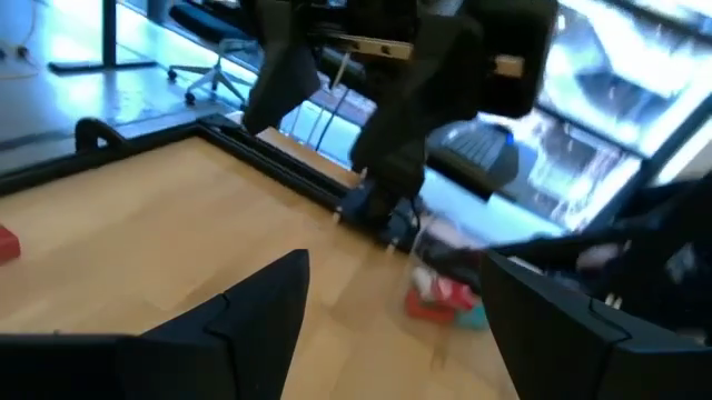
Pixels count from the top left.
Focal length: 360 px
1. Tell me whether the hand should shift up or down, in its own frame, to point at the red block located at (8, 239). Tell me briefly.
Move the gripper down.
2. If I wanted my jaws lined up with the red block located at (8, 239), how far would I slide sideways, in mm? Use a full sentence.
Seen from the wrist camera, the red block located at (8, 239) is offset from the fingertips by 347 mm left.
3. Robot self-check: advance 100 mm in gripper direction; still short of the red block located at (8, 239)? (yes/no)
Yes
